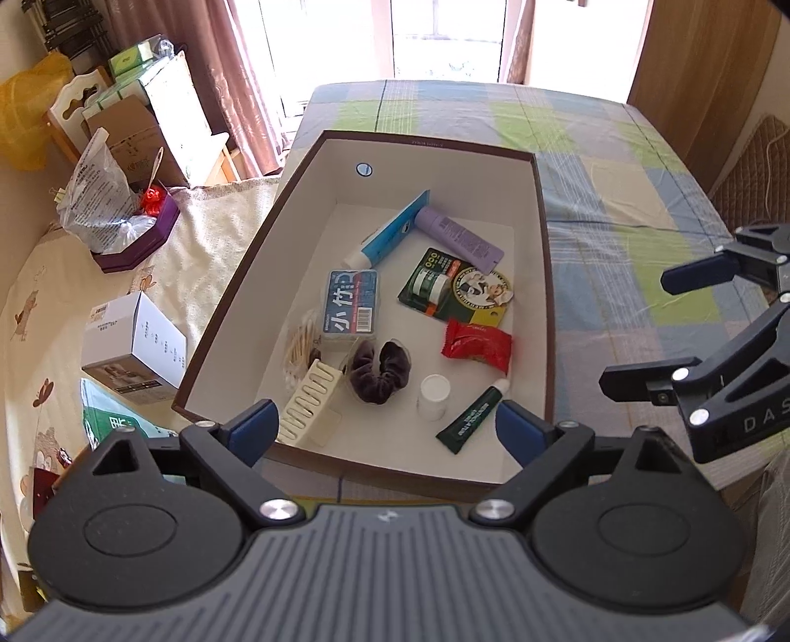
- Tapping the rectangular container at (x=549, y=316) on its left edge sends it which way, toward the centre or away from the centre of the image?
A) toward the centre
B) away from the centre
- B
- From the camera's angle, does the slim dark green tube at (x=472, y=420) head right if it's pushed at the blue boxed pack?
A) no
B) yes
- A
